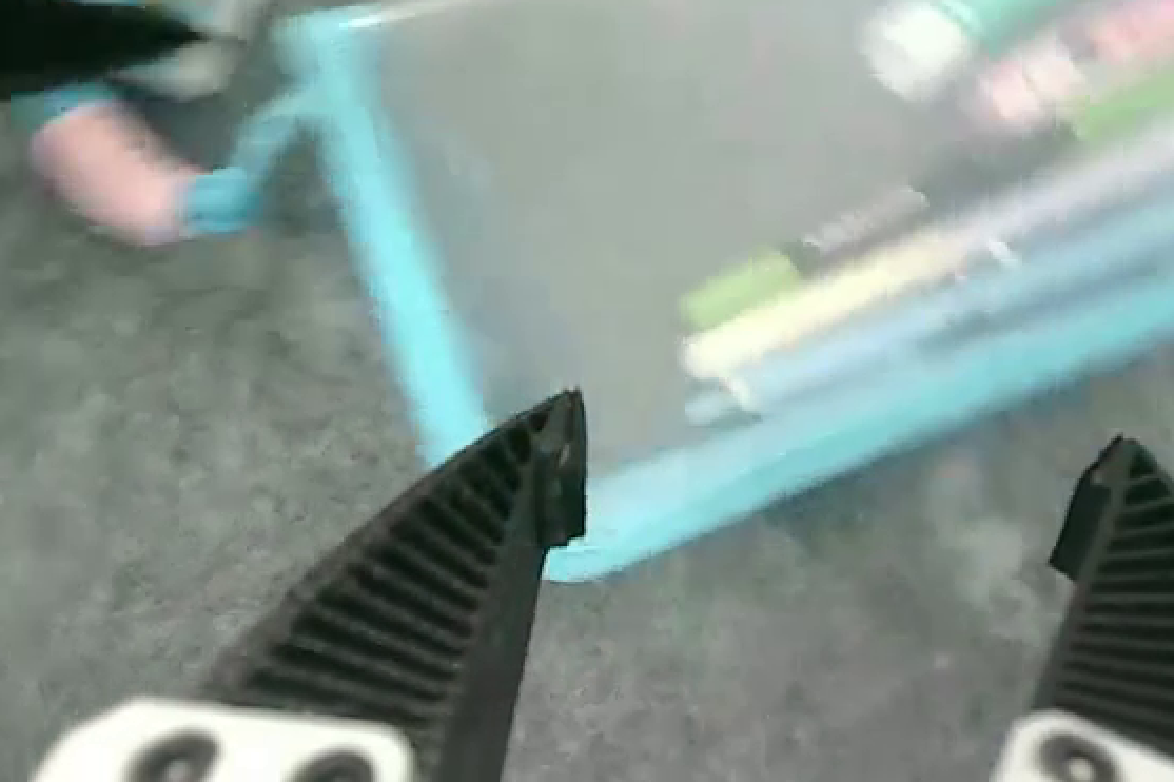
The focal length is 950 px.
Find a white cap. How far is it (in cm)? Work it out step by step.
Position in the image: (920, 47)
Edges: (878, 79), (945, 12)
Size in the image = √((945 − 878)² + (79 − 12)²) = 95 px
Physical size ≈ 2.4 cm
Depth = focal length × physical size / size in the image = 950 × 2.4 / 95 = 24.0 cm
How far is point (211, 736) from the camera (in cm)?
7.2
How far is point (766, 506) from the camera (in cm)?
21.9
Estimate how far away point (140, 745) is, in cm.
7.1
